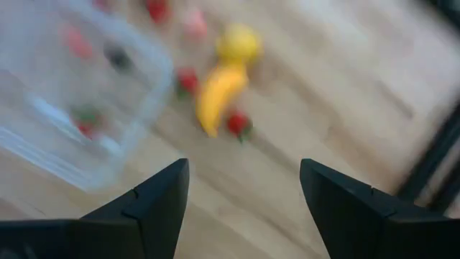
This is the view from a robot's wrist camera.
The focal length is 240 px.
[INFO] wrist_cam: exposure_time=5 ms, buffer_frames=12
(1) Camera distance of the yellow banana at (215, 97)? Report lengths in inches. A rough figure will do. Don't use digits.
Solution: Twelve inches
(2) Quick one: lateral offset from the jaws to the yellow banana at (215, 97)? Report lengths in inches. A rough figure will do. Don't use digits.
Solution: Left one inch
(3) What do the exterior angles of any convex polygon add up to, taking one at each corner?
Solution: They always add up to 360 degrees.
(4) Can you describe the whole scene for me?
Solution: This is a blurry view of a light wooden surface with yellow and red fruit-like objects on it and a pale, see-through container at the upper left. Two dark gripper fingers reach in from the bottom edge, and dark bars show at the right.
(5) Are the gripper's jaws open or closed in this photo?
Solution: The jaws are open, with a clear gap between them.
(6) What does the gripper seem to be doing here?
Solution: It may be sorting fruit-like items into or out of the container, though a single photo can't confirm that.
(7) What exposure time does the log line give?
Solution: 5 ms
